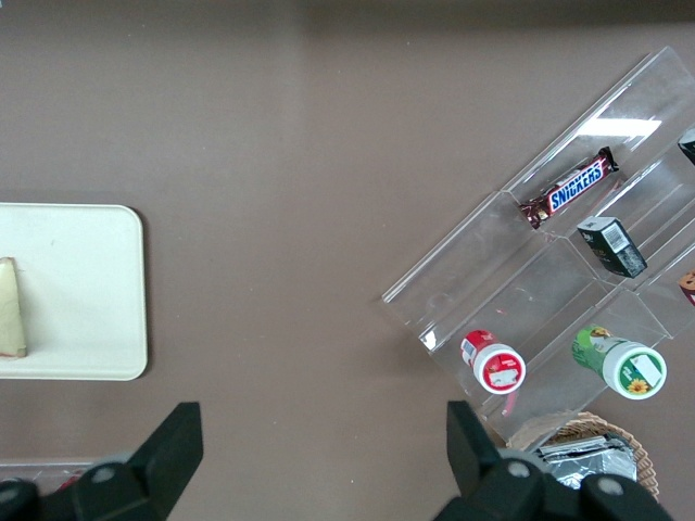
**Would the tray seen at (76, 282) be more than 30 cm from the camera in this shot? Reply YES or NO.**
YES.

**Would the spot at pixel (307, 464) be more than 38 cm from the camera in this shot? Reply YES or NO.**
YES.

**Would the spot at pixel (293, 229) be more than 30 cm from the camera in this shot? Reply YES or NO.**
YES.

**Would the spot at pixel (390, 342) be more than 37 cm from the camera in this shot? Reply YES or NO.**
YES.

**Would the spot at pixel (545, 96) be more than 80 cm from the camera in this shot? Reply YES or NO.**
NO.

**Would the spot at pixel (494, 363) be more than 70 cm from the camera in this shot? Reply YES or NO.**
NO.

